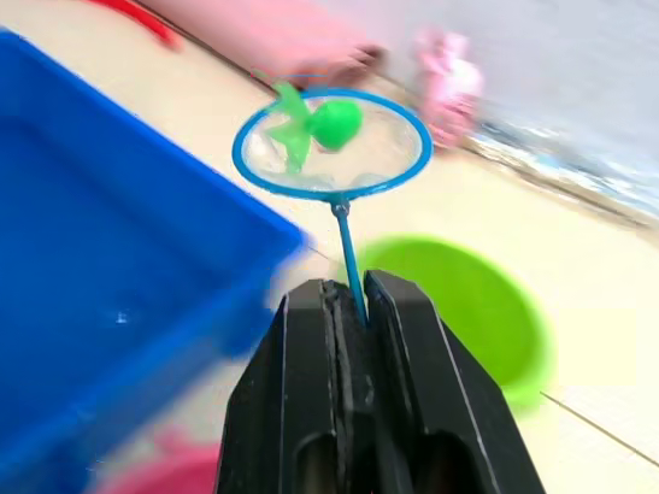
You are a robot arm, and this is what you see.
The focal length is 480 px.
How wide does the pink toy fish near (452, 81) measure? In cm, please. ~7.5 centimetres
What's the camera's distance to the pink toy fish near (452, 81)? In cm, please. ~59.0 centimetres
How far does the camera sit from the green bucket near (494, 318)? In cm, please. ~31.0 centimetres
